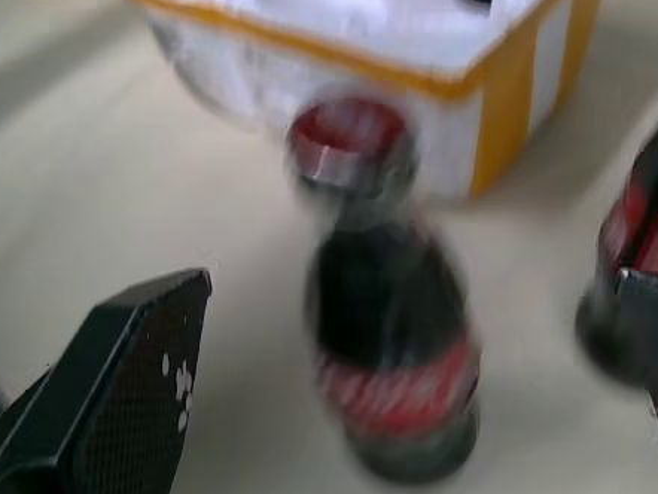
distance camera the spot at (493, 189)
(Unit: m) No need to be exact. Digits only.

0.32

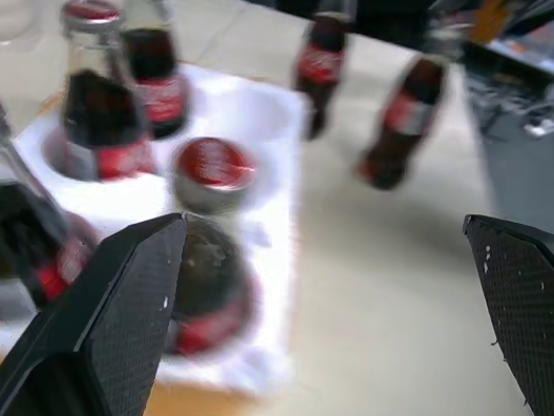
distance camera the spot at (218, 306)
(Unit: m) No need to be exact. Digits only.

0.18

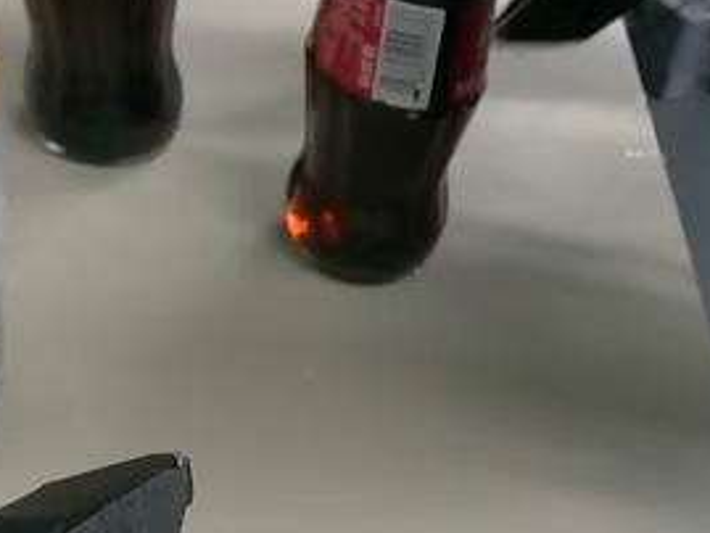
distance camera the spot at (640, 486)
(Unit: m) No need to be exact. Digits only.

0.30

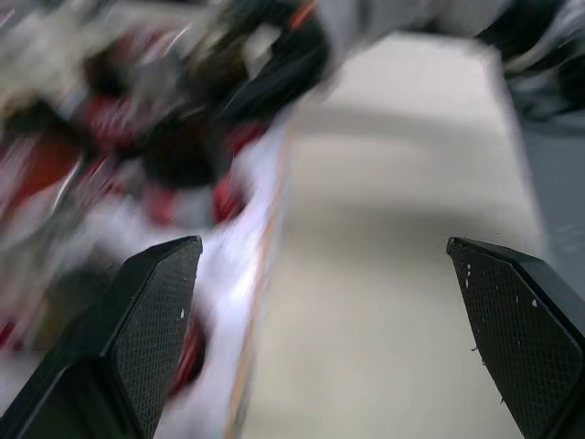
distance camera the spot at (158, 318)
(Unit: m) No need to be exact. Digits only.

0.07

